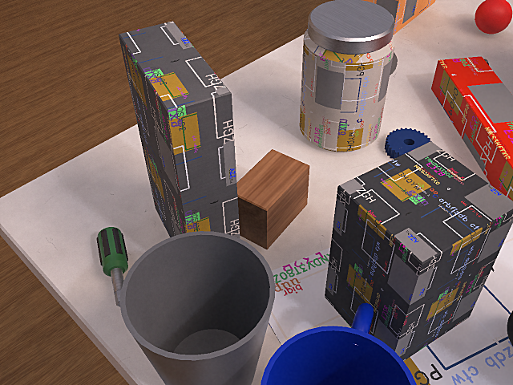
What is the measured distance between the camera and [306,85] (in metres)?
0.501

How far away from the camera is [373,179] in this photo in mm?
334

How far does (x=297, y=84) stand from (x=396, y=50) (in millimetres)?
140

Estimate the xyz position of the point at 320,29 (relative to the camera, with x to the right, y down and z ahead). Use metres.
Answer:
(0.053, -0.136, 0.458)

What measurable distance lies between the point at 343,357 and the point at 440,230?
9.4 centimetres

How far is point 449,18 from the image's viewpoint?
0.719 meters

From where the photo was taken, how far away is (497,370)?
369mm

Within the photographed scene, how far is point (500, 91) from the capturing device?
0.533 metres

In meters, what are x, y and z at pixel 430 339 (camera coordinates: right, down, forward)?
(0.120, 0.101, 0.379)

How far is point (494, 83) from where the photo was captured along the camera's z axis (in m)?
0.544

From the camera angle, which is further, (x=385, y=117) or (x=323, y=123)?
(x=385, y=117)

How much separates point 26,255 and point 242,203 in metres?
0.184

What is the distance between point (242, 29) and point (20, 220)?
2205 mm

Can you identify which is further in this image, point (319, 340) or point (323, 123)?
point (323, 123)

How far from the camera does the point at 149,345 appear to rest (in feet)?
0.941

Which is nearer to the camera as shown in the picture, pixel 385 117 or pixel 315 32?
pixel 315 32

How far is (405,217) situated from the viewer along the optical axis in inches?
12.24
